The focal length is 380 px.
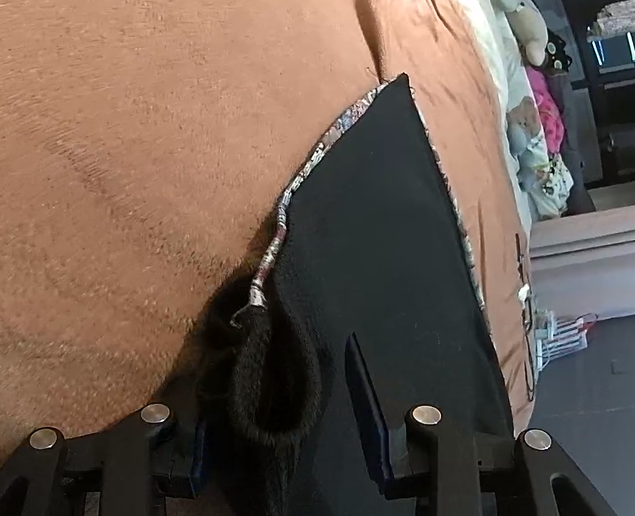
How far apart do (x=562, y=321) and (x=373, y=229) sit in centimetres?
205.3

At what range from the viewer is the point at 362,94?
250 mm

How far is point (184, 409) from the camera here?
0.080 metres

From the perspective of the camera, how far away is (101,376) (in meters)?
0.083

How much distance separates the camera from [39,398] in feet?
0.223

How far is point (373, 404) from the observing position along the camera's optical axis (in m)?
0.083

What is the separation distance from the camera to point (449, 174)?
1.416ft

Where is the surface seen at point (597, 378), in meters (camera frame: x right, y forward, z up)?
(1.467, 1.536, -0.638)

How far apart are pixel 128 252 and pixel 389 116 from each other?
213 mm

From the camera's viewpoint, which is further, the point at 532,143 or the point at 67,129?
the point at 532,143

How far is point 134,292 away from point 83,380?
0.028m

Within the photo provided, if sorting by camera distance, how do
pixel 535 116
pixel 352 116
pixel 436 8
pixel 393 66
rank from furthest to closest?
pixel 535 116 → pixel 436 8 → pixel 393 66 → pixel 352 116

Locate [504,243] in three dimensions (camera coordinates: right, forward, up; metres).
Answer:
(0.354, 0.666, 0.023)

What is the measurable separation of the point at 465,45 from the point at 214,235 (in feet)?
2.864

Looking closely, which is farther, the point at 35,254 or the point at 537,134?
the point at 537,134

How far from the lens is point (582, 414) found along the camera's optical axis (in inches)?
57.07

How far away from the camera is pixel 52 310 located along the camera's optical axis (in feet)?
0.245

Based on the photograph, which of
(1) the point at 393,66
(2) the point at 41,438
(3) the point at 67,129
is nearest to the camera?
(2) the point at 41,438

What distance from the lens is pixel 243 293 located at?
130 millimetres

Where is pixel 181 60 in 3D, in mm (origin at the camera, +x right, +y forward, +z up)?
(-48, 118, 71)

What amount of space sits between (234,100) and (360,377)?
11.1cm

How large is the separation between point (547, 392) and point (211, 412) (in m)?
2.099
